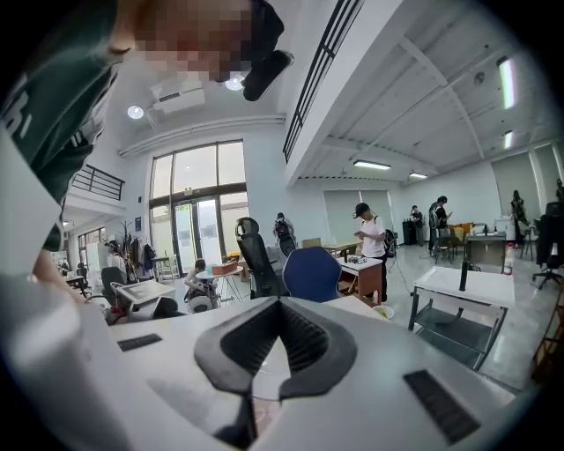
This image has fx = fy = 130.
the spot at (325, 189) depth estimate (meters): 4.1
range the spot at (391, 138) to the spot at (352, 186) (meters): 2.3
the spot at (246, 229) depth (meters): 1.1
the spot at (263, 273) range from camera (meters): 1.1
camera-to-spot at (352, 186) distance (meters): 4.2
front-most of the spot at (321, 201), the spot at (391, 138): spot at (391, 138)
depth of the spot at (226, 298) (meters): 2.1
